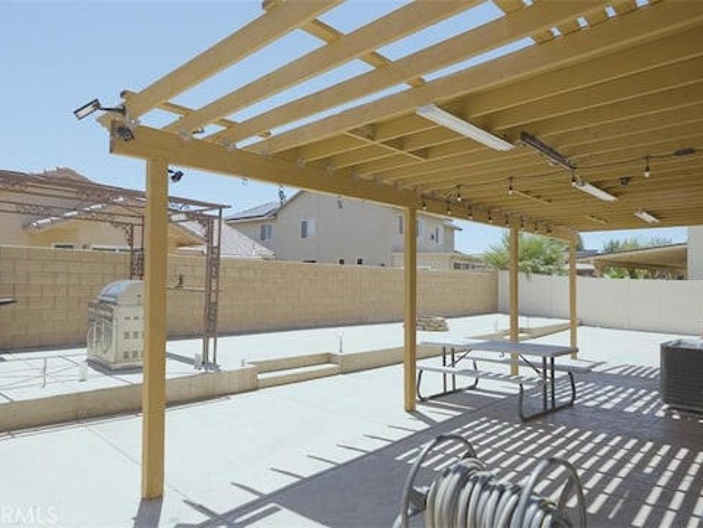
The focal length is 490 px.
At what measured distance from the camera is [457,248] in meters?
27.7

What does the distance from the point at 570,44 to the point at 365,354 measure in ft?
21.6

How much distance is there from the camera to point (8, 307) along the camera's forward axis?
279 inches

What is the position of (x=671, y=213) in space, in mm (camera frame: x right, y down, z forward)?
(5010, -797, 8212)

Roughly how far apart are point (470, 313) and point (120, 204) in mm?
13824

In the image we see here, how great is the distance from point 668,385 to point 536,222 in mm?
4213

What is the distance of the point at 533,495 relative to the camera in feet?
6.96

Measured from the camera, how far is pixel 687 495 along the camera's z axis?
3.75 meters

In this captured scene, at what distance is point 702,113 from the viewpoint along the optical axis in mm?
3703

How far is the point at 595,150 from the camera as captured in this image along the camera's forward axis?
15.3 feet

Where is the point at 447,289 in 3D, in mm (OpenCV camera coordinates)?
(3152, 853, 16718)

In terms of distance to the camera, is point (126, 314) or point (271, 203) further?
point (271, 203)

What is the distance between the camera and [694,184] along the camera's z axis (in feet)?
19.5

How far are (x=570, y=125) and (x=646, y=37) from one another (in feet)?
5.17

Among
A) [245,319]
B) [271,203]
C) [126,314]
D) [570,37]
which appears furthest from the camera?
[271,203]

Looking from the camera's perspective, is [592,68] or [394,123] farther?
[394,123]

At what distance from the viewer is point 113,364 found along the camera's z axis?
239 inches

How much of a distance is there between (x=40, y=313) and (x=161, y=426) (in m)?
5.44

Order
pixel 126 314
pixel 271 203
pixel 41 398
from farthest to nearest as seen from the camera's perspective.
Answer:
pixel 271 203, pixel 126 314, pixel 41 398

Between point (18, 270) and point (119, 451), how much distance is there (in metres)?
4.67

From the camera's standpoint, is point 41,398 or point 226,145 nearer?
point 226,145

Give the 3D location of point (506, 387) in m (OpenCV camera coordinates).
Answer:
(2.22, 1.79, 7.35)

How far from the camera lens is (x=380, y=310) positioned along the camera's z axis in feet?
47.2
